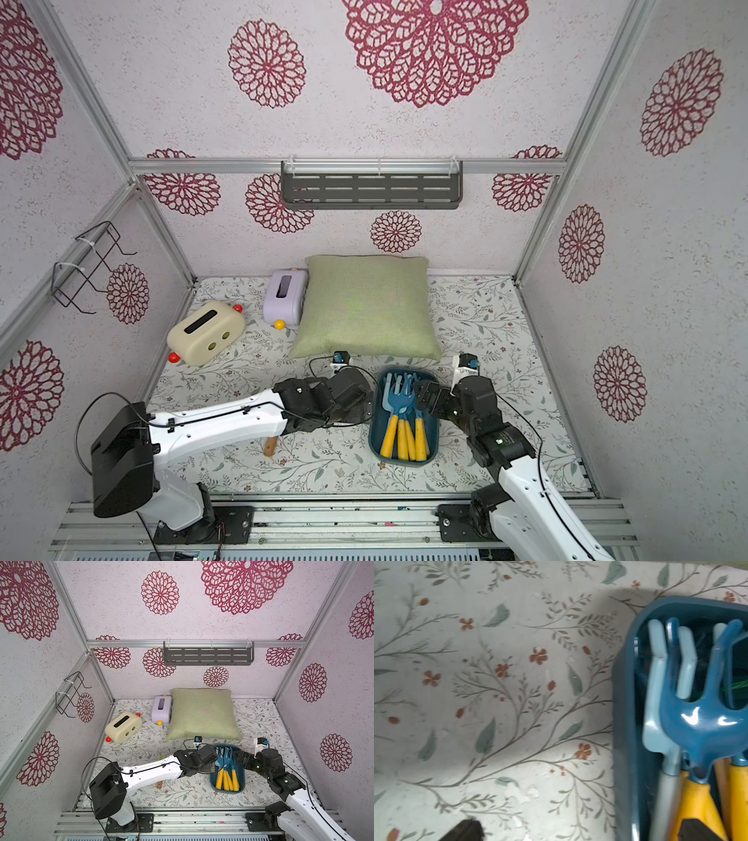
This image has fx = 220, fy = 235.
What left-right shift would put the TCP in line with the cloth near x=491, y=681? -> 8.3 cm to the left
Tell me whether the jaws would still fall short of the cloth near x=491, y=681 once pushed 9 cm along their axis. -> Yes
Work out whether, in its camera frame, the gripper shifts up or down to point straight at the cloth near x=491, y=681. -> Up
